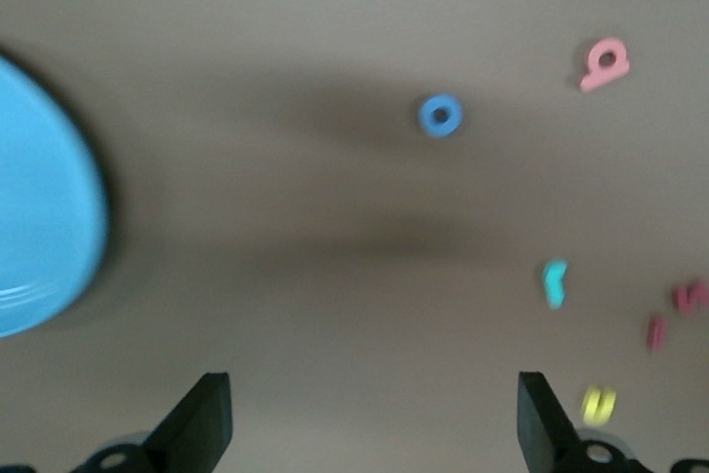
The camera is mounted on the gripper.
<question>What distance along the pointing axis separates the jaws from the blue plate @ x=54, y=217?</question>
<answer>About 13.7 centimetres, forward only.</answer>
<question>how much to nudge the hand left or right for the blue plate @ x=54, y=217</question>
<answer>Probably 20.7 centimetres to the left.</answer>
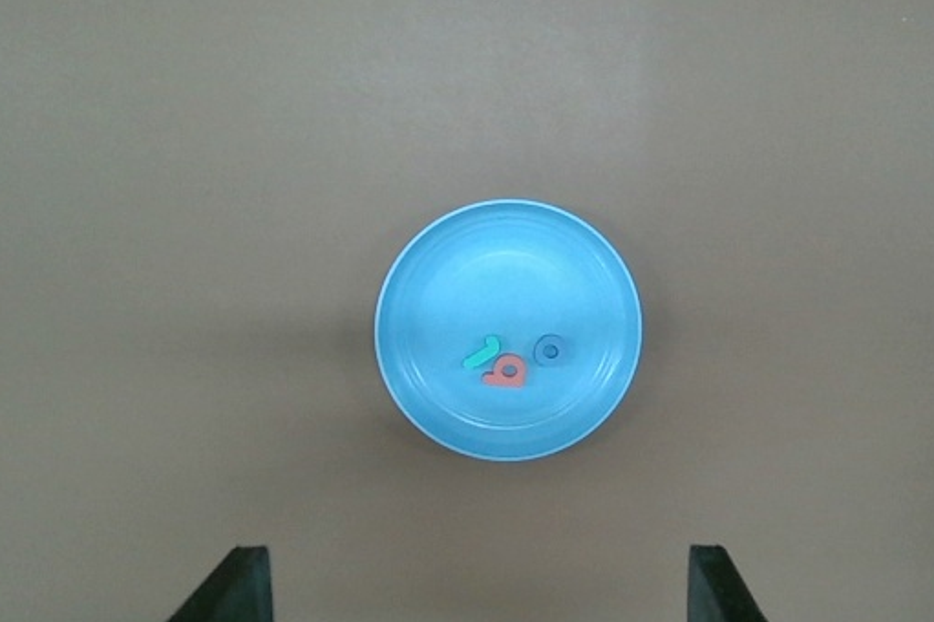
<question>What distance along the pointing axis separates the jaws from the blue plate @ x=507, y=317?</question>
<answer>About 37.9 centimetres, forward only.</answer>
